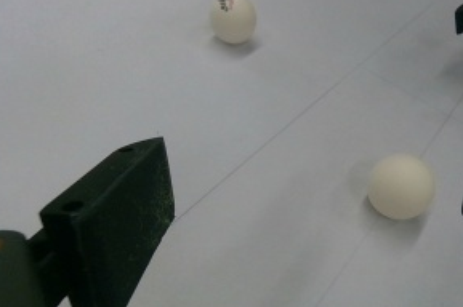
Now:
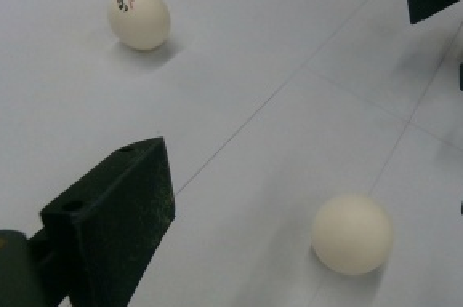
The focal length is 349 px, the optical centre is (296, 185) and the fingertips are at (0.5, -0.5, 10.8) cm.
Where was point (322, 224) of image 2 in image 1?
[377, 177]
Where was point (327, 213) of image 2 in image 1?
[382, 168]
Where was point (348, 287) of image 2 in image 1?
[394, 231]
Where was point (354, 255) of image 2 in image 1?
[402, 203]
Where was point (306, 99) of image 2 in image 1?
[362, 91]
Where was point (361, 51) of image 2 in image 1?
[410, 57]
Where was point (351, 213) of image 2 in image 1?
[402, 169]
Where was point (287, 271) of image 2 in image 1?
[343, 217]
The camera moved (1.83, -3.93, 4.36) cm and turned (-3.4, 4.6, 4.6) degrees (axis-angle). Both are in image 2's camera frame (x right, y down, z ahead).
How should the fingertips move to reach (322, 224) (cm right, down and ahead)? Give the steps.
In image 1: (377, 177)
Lens distortion: small
Without the rotation = (377, 177) rotated by (3.4, -4.6, -4.6) degrees = (346, 151)
Disparity in y = 151 - 224 = -73 px
Pixels from centre = 151 - 185 = -34 px
Depth = (focal length · move down - pixels from centre · move ahead) / disparity = (349 · (-3.93) - (-34) · 4.36) / (-73) = (-1371.57 - (-148.24)) / (-73) = -1223.33 / (-73) = 16.8 cm
Right of the camera = (x - centre x) · depth / focal length = (322 - 296) · 16.8 / 349 = 1.3 cm
Down from the camera = (y - centre y) · depth / focal length = (224 - 185) · 16.8 / 349 = 1.9 cm
Offset = (right, down, depth) - fingertips = (1.3, 1.9, 16.8) - (0.5, -0.5, 10.8) = (0.8, 2.4, 6.0) cm
Is that point where the fingertips would close? no
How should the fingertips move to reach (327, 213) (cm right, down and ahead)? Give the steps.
In image 1: (382, 168)
Lens distortion: small
Without the rotation = (382, 168) rotated by (3.4, -4.6, -4.6) degrees = (351, 142)
Disparity in y = 142 - 213 = -71 px
Pixels from centre = 142 - 185 = -43 px
Depth = (focal length · move down - pixels from centre · move ahead) / disparity = (349 · (-3.93) - (-43) · 4.36) / (-71) = (-1371.57 - (-187.48)) / (-71) = -1184.09 / (-71) = 16.7 cm
Right of the camera = (x - centre x) · depth / focal length = (327 - 296) · 16.7 / 349 = 1.5 cm
Down from the camera = (y - centre y) · depth / focal length = (213 - 185) · 16.7 / 349 = 1.3 cm
Offset = (right, down, depth) - fingertips = (1.5, 1.3, 16.7) - (0.5, -0.5, 10.8) = (1.0, 1.8, 5.9) cm
Is that point where the fingertips would close? no
